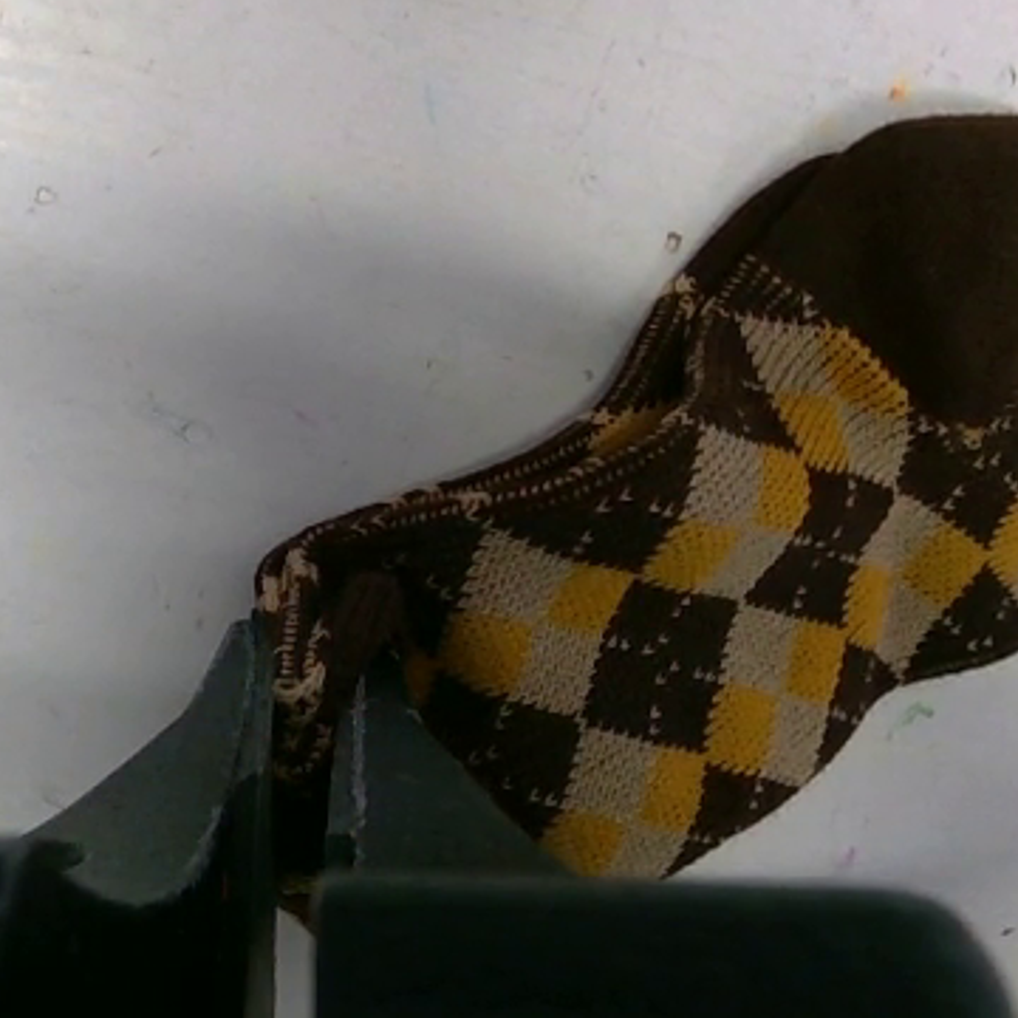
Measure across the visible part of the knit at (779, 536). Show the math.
Actual size ~ 7.7 cm
Edge pixels: (676, 275), (855, 727)
Size in pixels = sqrt((855 - 676)**2 + (727 - 275)**2) = 486 px
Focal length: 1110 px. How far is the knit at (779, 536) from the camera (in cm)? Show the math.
Depth = focal length * actual size / size in pixels = 1110 * 7.7 / 486 = 17.6 cm
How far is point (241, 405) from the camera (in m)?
0.15
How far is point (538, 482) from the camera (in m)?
0.15
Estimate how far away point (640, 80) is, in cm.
15.2
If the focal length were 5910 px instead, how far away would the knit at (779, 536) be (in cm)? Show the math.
Depth = focal length * actual size / size in pixels = 5910 * 7.7 / 486 = 93.6 cm
